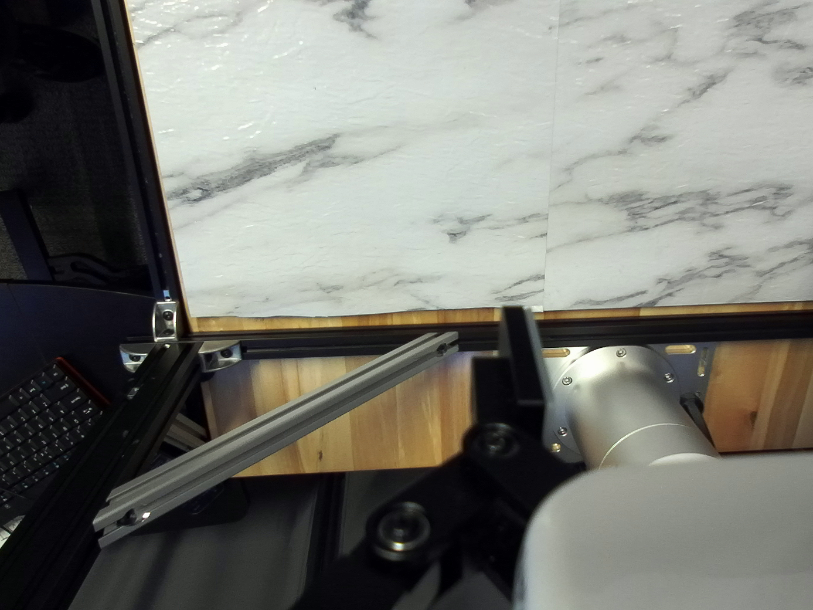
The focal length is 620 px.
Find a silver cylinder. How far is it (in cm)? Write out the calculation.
Position in the image: (630, 423)
Opposite edges: (578, 445), (673, 393)
Size in the image = √((673 − 578)² + (445 − 393)²) = 108 px
Actual size ≈ 9.0 cm
Depth = focal length × actual size ÷ size in the image = 620 × 9.0 ÷ 108 = 51.7 cm
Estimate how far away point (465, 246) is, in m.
0.52
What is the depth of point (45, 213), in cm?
136.6
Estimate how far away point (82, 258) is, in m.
1.37
